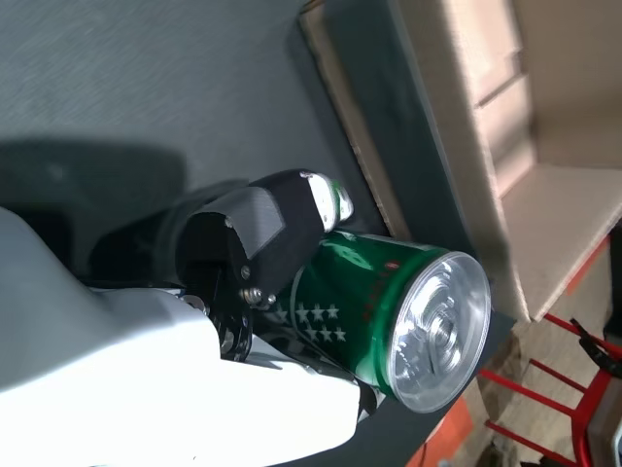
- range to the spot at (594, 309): 2.537 m
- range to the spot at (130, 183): 0.180 m
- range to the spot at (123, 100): 0.172 m
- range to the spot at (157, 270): 0.194 m
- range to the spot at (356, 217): 0.264 m
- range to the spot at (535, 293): 0.236 m
